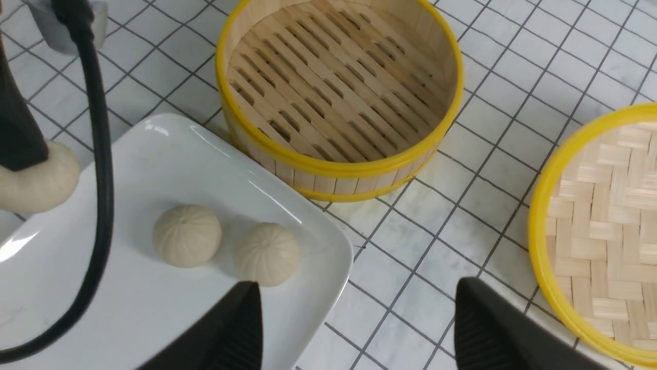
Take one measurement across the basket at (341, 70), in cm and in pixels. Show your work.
Actual size ≈ 20.3 cm
Edge pixels: (221, 100), (460, 100)
Size in the image = 460 - 221 = 239 px
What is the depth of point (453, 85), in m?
0.422
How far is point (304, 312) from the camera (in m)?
0.376
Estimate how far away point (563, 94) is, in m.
0.493
